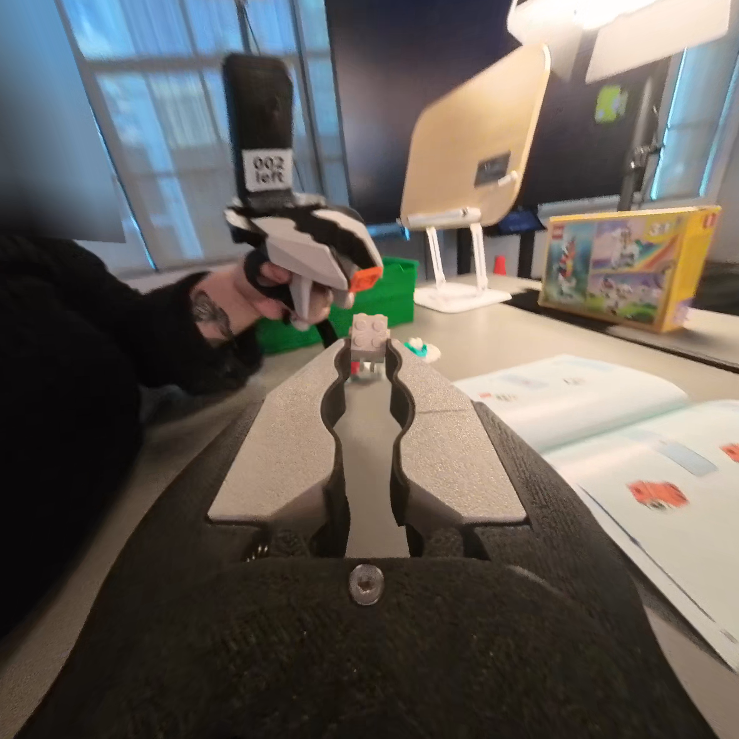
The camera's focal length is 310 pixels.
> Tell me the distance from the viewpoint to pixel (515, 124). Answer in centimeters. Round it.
About 47 cm from the camera.
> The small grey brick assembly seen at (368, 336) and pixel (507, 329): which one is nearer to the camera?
The small grey brick assembly seen at (368, 336) is closest.
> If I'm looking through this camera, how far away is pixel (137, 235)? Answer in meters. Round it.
2.51 m.
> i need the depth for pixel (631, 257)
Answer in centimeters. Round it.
Depth: 40 cm.
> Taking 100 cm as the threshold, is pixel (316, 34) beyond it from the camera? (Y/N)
Y
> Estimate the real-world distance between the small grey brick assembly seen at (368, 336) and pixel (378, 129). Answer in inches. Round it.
Looks like 65 in.
